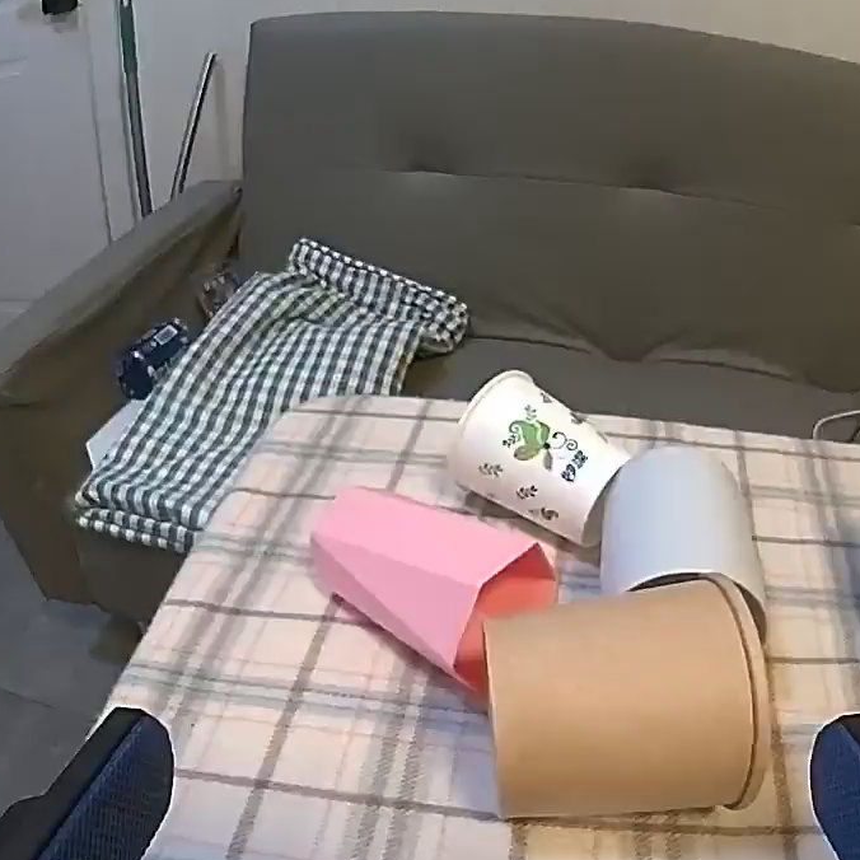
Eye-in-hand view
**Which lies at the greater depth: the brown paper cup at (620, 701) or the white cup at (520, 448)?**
The white cup is further away.

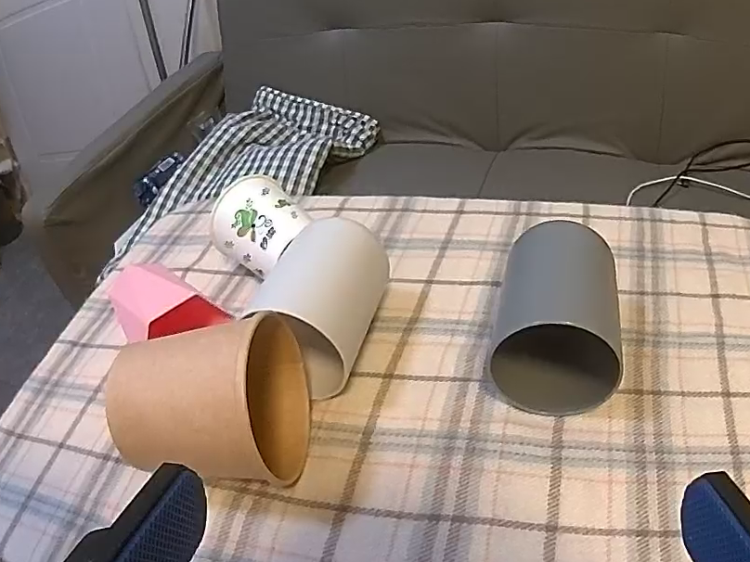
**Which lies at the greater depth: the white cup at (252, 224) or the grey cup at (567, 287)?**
The white cup is further away.

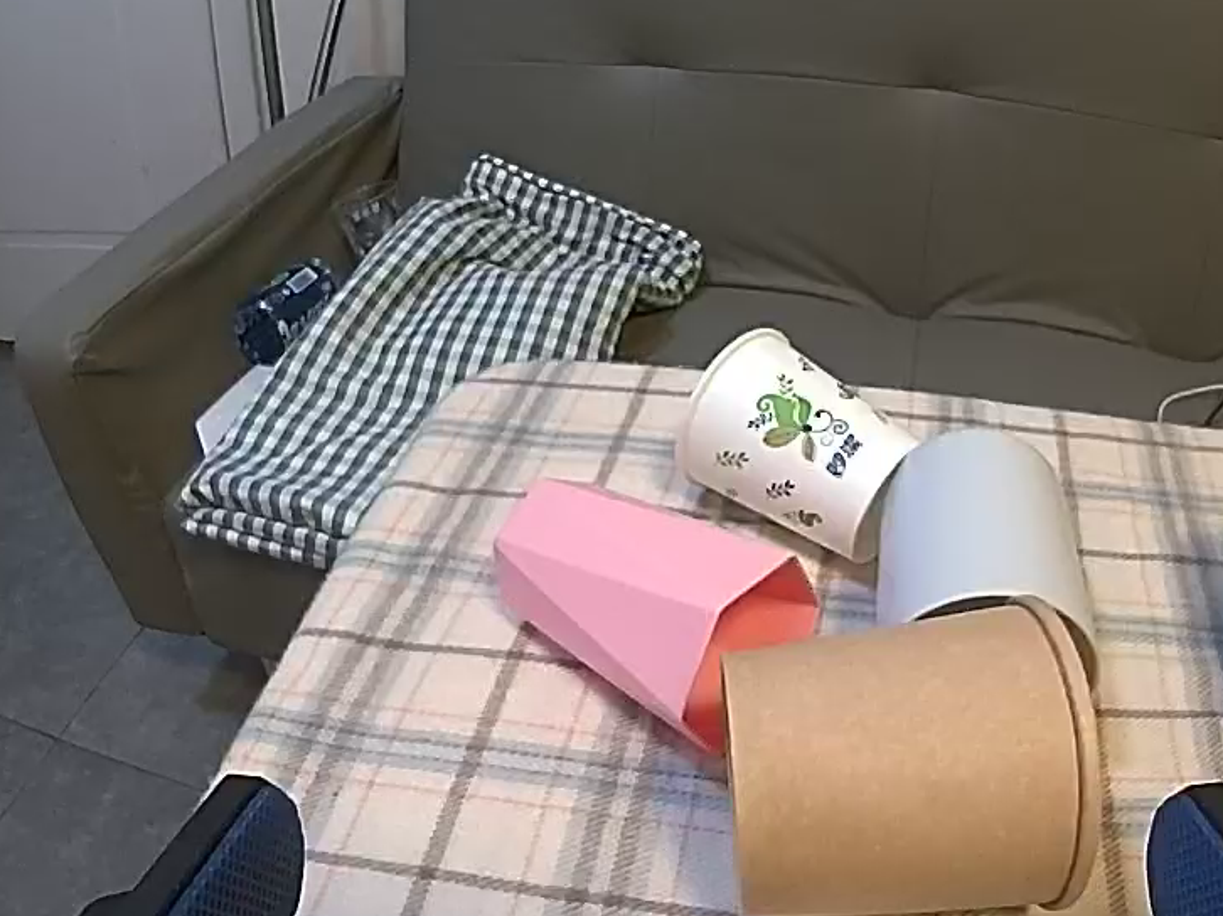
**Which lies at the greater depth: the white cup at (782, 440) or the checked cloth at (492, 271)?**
The checked cloth is further away.

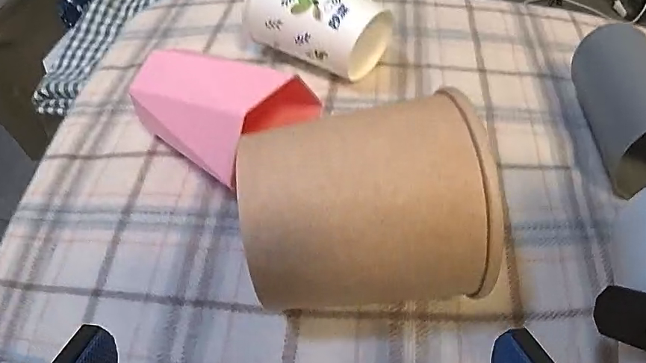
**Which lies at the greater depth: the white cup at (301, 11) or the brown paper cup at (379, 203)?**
The white cup is further away.

